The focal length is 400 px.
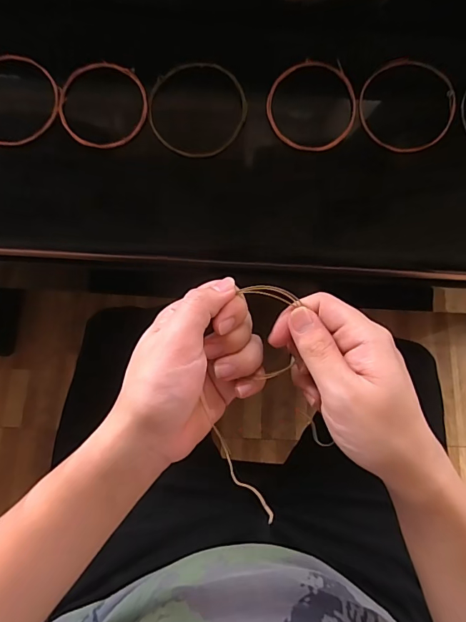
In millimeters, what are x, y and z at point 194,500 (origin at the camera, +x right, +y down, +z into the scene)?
(-40, 197, 416)

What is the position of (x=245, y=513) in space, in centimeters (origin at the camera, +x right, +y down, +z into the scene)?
(1.3, 21.5, 42.5)

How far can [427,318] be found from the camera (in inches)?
41.91

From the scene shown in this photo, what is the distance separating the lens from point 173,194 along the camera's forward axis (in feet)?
4.60

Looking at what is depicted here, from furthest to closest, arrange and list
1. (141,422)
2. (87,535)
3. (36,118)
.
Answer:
(36,118) > (87,535) > (141,422)

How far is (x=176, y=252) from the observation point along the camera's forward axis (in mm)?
1483

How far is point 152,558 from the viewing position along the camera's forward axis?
0.40m

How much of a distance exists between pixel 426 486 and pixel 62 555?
8.33 inches

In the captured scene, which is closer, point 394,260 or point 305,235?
point 394,260

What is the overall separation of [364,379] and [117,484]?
0.15 metres

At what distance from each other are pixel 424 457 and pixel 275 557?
0.23 meters

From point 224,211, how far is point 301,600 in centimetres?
125.8

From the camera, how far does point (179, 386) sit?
0.22 meters

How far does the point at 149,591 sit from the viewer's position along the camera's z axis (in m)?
0.33

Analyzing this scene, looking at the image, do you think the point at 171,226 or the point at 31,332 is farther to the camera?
the point at 171,226

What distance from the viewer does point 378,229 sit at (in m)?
1.25

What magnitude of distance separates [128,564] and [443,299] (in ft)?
3.27

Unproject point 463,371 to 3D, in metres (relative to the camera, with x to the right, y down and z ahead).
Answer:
(0.601, 0.157, 1.047)

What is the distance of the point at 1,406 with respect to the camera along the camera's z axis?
3.490 feet

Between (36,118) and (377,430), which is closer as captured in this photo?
(377,430)

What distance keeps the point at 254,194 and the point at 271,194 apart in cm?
5.9

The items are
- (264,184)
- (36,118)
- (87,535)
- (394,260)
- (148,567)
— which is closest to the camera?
(87,535)

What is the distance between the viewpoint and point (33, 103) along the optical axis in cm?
103.3
